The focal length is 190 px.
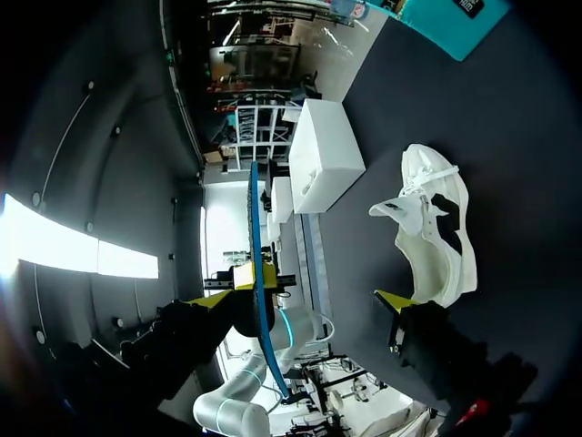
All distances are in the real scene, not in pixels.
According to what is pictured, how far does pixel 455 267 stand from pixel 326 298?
2.666 feet

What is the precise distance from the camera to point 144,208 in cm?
280.6

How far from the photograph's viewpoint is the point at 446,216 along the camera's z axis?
22.6cm

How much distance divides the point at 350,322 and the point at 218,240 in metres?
4.467

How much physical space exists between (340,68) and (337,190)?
238.4 cm

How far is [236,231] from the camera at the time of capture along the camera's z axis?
15.051 feet

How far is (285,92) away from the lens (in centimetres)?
277.6

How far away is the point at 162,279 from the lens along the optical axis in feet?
10.619

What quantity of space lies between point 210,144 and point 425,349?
17.041ft

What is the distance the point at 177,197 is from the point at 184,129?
74.21 inches

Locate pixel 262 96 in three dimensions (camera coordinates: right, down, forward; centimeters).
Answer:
(-73.6, -222.6, 273.1)

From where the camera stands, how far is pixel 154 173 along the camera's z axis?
3126mm

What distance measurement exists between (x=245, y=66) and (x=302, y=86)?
252.9cm

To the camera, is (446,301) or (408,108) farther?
(408,108)

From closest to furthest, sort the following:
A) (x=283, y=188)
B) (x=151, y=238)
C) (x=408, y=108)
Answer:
(x=408, y=108)
(x=283, y=188)
(x=151, y=238)

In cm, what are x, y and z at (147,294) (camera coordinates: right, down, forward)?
(-298.3, 133.9, 253.3)

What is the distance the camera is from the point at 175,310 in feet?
0.202

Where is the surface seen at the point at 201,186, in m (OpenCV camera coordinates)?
(-2.850, -1.046, 4.662)

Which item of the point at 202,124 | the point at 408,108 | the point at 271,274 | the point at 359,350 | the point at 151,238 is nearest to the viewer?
the point at 271,274

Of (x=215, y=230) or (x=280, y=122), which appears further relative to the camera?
(x=215, y=230)

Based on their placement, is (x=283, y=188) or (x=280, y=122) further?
(x=280, y=122)

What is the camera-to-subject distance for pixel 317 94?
8.843 feet

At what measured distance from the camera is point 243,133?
3460 mm
